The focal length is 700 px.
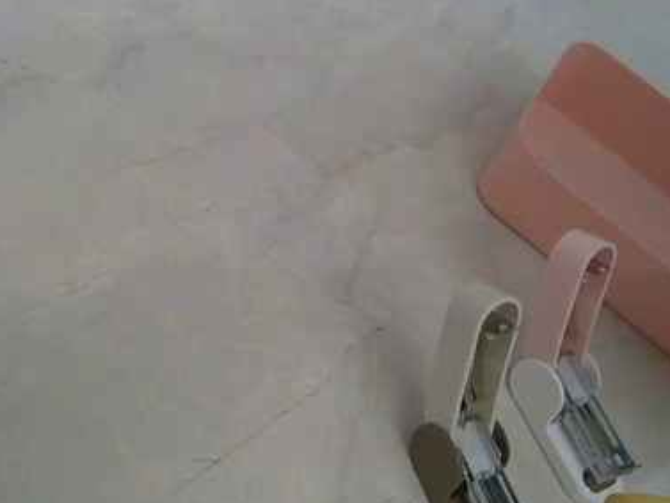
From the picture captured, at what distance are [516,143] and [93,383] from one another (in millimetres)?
229

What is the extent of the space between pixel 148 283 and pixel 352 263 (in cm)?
9.5

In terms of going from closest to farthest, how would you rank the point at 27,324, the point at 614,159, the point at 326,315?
the point at 27,324
the point at 326,315
the point at 614,159

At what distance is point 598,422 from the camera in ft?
0.988

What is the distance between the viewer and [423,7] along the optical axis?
0.453 meters

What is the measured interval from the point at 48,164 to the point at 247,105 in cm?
10.5

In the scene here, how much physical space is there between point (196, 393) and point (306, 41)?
0.216 m

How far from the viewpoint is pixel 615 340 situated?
1.204 feet

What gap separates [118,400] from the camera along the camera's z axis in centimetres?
23.4

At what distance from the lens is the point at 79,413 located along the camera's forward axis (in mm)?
225

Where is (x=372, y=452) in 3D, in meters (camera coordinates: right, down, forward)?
(0.014, 0.077, 0.270)

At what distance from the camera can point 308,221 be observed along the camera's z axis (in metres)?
0.317

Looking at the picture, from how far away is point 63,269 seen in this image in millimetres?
250

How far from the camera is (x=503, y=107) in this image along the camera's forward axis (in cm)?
43.2

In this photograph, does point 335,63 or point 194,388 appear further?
point 335,63

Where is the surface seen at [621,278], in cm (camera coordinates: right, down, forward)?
(13.7, 1.3, 35.8)

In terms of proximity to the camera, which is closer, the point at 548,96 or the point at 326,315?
the point at 326,315

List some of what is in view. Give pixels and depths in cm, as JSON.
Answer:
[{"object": "cream plastic stapler", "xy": [477, 447], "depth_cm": 26.7}]
